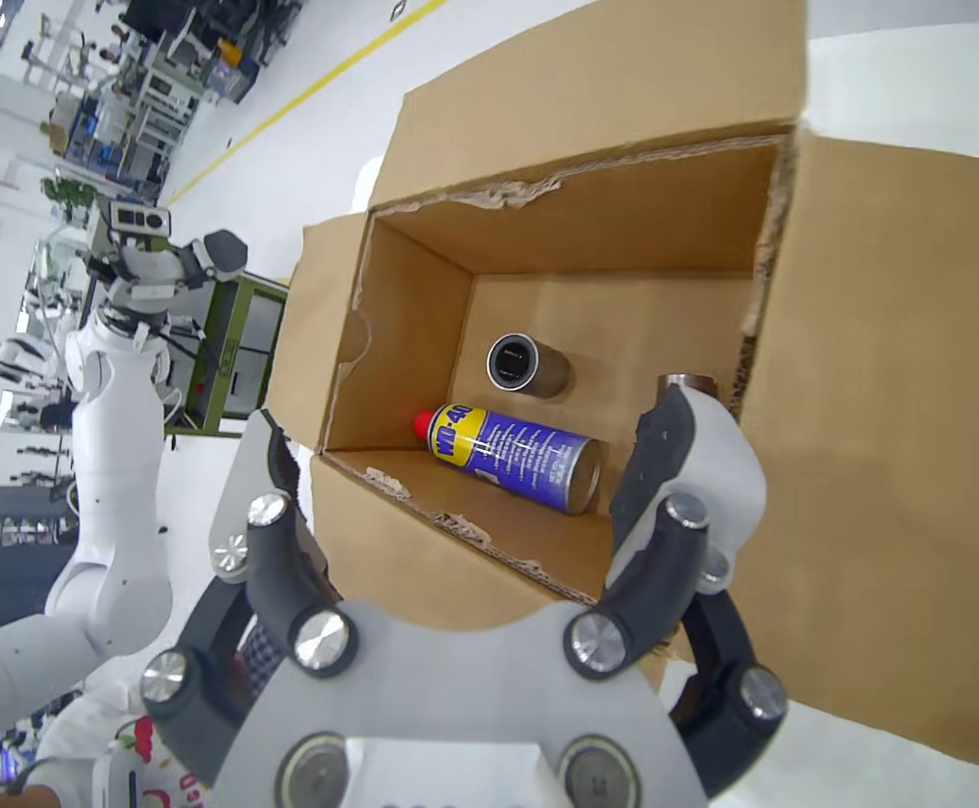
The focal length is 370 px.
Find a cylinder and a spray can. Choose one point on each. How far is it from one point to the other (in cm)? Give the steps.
Cylinder: at (528, 366), depth ≈ 31.4 cm
Spray can: at (512, 457), depth ≈ 30.9 cm
Gap in the image plane ≈ 7.8 cm
Depth gap = 31.4 − 30.9 = 0.5 cm
Total distance = √(gap in the image plane² + depth gap²) = √(7.8² + 0.5²) = 7.8 cm
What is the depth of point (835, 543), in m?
0.125
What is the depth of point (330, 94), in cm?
216.1
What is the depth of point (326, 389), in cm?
33.6
